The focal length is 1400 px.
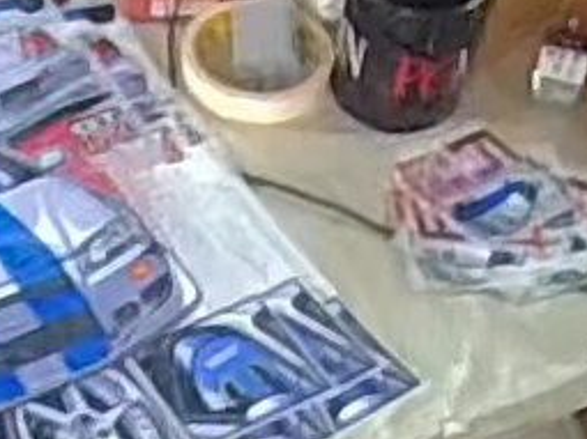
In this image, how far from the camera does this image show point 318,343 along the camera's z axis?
0.783 m

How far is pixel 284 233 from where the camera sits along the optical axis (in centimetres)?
84.0

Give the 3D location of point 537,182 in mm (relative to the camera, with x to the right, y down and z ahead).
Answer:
(152, -23, 902)

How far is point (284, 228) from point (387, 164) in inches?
3.49

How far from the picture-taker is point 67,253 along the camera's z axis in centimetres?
80.1

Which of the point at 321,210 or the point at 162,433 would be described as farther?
the point at 321,210

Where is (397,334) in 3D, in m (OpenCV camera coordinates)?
(0.058, 0.065, 0.795)

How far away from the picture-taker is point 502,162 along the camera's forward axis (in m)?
0.911

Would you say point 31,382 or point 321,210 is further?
point 321,210

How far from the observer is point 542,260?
0.845 metres

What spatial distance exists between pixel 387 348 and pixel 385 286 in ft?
0.159

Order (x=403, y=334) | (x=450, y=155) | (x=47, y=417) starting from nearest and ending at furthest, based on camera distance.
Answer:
(x=47, y=417) → (x=403, y=334) → (x=450, y=155)

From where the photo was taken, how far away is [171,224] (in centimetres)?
83.1

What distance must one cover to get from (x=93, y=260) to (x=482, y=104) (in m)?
0.290

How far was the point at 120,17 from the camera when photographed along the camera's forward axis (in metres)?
0.942

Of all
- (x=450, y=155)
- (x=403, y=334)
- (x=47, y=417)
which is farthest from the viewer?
(x=450, y=155)

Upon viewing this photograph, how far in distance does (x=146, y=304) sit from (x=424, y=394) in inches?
6.40

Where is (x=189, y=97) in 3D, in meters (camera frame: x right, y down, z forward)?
(-0.067, -0.079, 0.904)

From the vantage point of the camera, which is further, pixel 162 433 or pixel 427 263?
pixel 427 263

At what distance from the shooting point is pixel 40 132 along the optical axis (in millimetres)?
867

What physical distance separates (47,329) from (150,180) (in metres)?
0.134

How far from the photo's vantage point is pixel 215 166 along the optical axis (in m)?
0.870

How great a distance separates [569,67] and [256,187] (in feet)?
0.700
